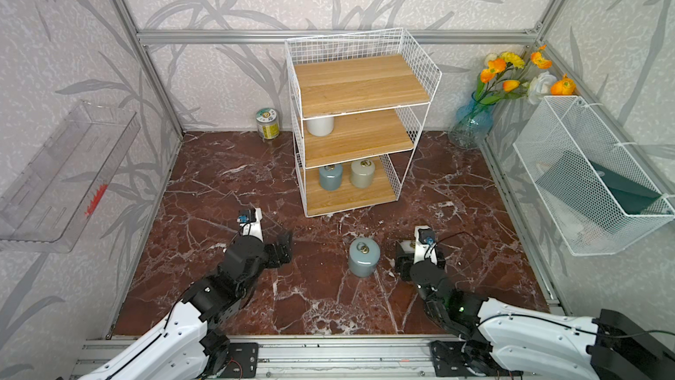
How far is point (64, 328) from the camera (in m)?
0.726
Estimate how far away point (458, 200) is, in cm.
103.8
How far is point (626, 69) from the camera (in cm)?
71.6
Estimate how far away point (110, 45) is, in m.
0.874
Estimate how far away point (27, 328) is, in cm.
63.1
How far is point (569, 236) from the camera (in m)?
0.731
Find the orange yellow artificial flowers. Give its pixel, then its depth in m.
(505, 75), 1.051 m
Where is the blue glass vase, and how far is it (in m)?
(471, 126), 1.128 m
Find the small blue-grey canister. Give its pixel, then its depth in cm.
(331, 174), 99.9 cm
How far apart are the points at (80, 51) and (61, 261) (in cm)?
48.7
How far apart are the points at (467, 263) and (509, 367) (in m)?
0.314
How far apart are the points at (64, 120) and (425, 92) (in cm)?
81.4
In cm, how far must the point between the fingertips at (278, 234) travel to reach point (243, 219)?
14.9
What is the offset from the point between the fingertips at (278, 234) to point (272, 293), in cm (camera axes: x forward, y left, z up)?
3.4, 1.8, -16.4
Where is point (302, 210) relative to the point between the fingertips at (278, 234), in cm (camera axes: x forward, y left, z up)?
18.1, -5.4, 3.2
